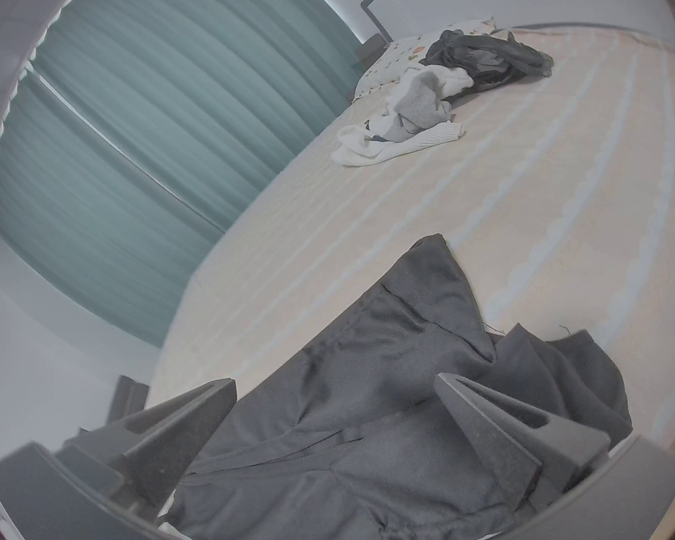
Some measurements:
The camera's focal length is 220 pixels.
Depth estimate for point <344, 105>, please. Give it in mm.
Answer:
1339 mm
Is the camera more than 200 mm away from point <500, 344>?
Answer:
no
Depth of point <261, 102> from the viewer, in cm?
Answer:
116.1 cm
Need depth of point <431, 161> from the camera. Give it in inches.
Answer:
11.6 in
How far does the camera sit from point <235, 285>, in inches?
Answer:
20.6 in
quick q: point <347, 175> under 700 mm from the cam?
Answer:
yes
